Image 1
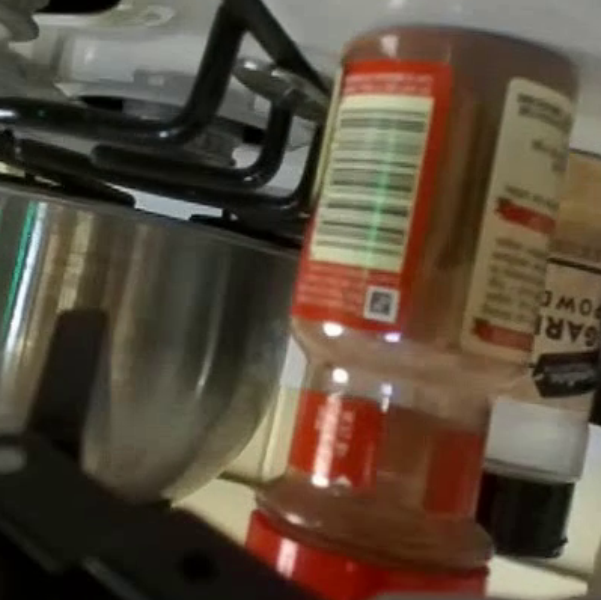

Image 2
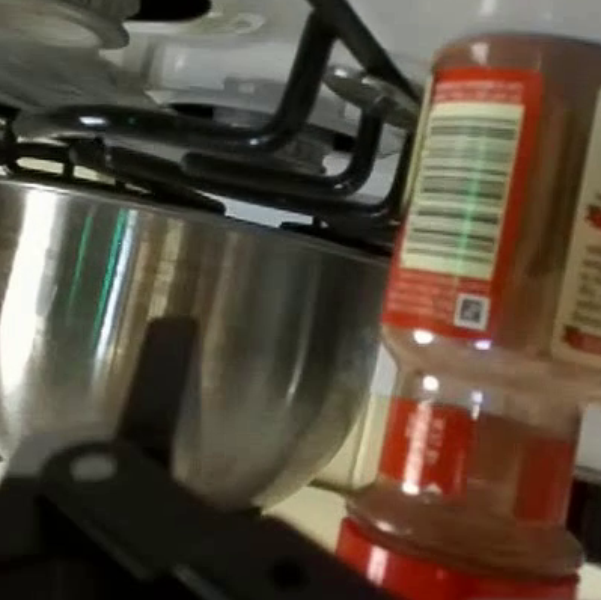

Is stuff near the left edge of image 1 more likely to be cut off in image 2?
no
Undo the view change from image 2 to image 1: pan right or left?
left
